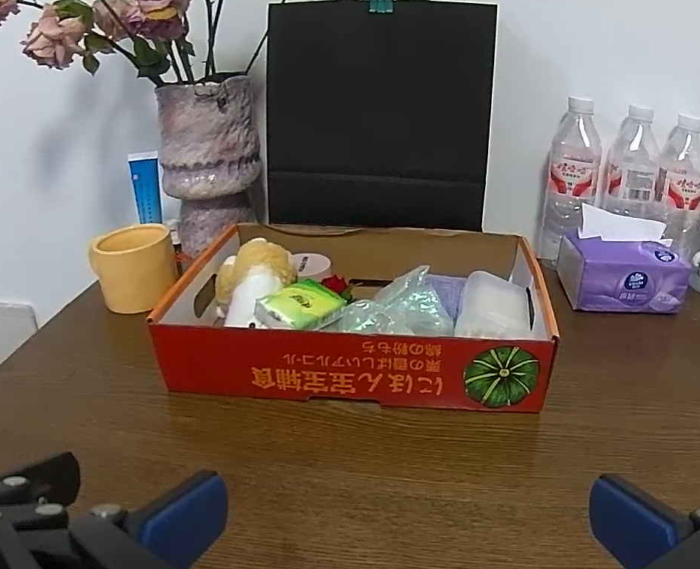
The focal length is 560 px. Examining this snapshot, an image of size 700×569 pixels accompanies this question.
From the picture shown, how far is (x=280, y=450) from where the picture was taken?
399mm

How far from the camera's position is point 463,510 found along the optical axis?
339mm

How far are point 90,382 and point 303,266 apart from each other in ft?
0.802

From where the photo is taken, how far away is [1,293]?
3.304ft

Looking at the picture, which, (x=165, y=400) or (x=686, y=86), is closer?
(x=165, y=400)

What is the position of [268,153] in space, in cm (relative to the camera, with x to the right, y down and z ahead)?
(-9.7, -15.5, 63.9)

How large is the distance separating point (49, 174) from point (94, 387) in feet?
1.826

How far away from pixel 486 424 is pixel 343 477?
12.4cm

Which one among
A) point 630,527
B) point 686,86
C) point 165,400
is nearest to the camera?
point 630,527

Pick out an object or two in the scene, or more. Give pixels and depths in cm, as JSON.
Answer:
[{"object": "purple tissue pack", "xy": [624, 270], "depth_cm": 55.4}]

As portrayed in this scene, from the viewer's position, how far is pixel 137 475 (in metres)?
0.376

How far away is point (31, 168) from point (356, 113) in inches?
24.91

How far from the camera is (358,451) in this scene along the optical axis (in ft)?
1.305

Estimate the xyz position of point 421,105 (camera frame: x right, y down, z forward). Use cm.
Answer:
(7.3, -19.3, 57.6)

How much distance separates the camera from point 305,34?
57.3cm

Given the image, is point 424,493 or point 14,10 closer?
point 424,493

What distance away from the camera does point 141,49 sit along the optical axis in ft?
1.981

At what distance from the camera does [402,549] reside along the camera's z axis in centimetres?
31.3
